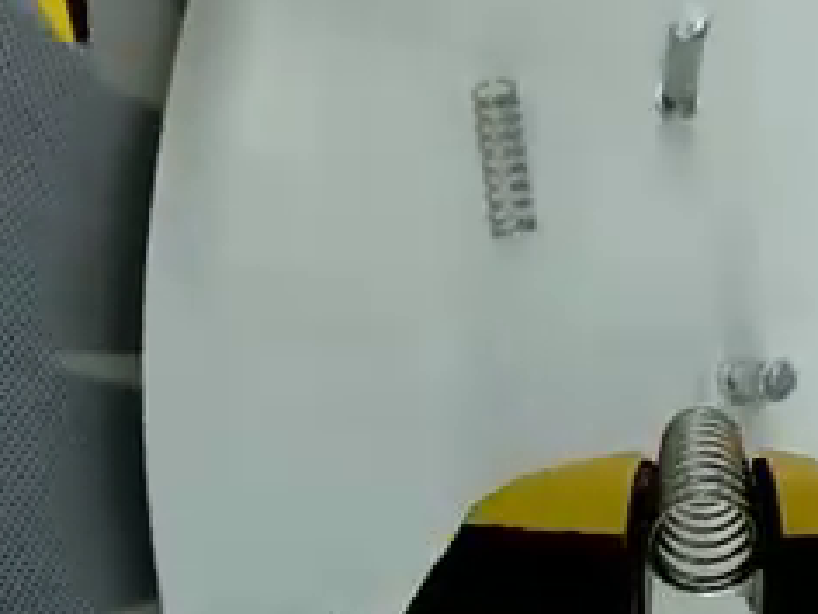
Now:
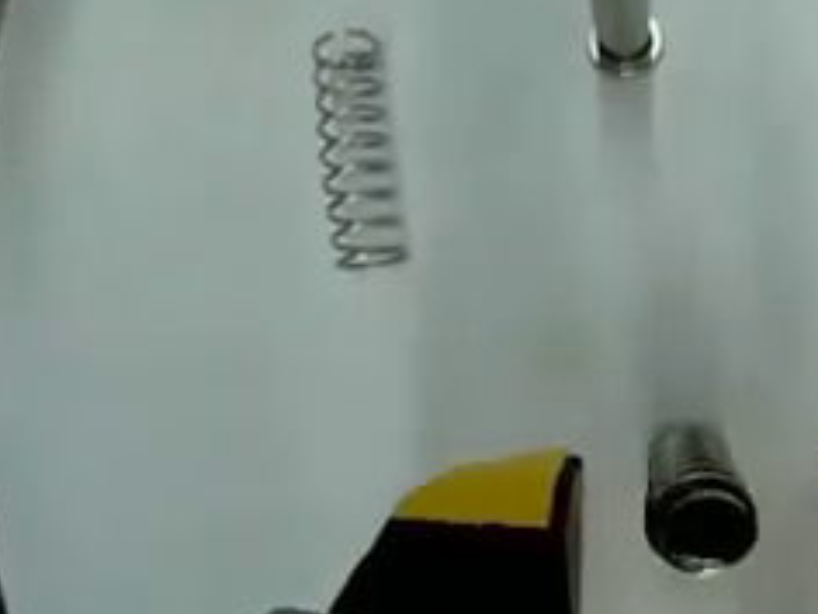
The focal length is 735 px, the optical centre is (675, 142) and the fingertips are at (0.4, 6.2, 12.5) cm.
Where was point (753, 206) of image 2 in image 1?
[769, 233]
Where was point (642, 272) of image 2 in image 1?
[682, 287]
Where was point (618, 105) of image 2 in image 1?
[672, 144]
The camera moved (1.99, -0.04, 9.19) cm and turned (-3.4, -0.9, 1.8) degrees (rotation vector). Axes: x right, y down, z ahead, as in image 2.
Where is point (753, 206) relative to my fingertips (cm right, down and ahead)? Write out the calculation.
In image 1: (769, 233)
Lens distortion: small
Corrected for the turn = (769, 233) rotated by (3.4, 0.9, -1.8) degrees = (782, 186)
Shift in x = 782 - 753 = 29 px
Pixels from centre = 782 - 675 = 107 px
Depth = (focal length * move right - pixels from centre * move ahead) / shift = (735 * 1.99 - 107 * 9.19) / 29 = (1462.65 - 983.33) / 29 = 479.32 / 29 = 16.5 cm
Right of the camera = (x - centre x) * depth / focal length = (753 - 675) * 16.5 / 735 = 1.8 cm
Down from the camera = (y - centre y) * depth / focal length = (206 - 142) * 16.5 / 735 = 1.4 cm
From the fingertips = (right, down, depth) - fingertips = (1.8, 1.4, 16.5) - (0.4, 6.2, 12.5) = (1.4, -4.8, 4.0) cm
Would the fingertips close on that exact spot? no
